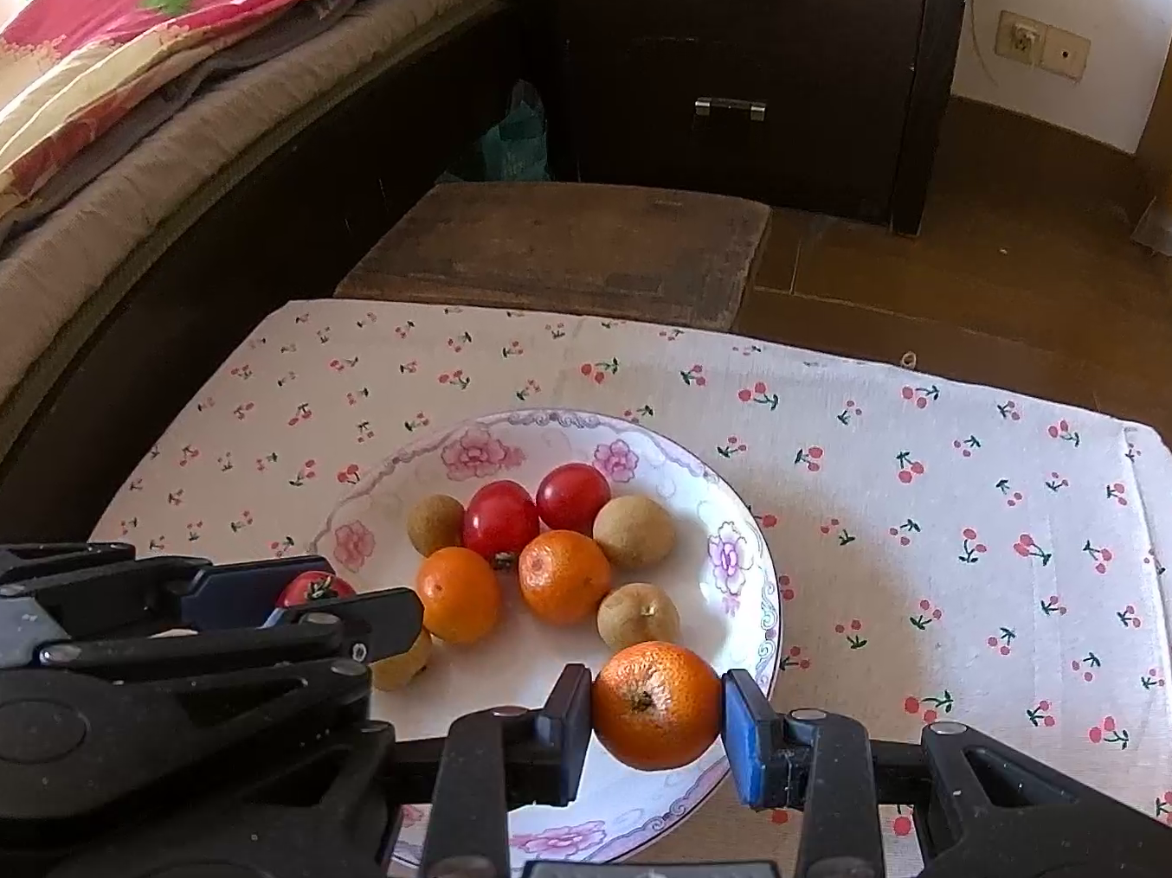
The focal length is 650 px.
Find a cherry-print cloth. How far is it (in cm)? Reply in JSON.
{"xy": [988, 558], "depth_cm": 25.1}
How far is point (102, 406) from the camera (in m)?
0.305
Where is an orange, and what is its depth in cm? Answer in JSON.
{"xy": [655, 698], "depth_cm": 13.6}
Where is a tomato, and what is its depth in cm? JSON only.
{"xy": [574, 491], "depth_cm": 24.9}
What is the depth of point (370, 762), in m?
0.079
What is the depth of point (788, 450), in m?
0.292
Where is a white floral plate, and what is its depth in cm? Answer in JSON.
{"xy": [718, 573], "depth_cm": 23.9}
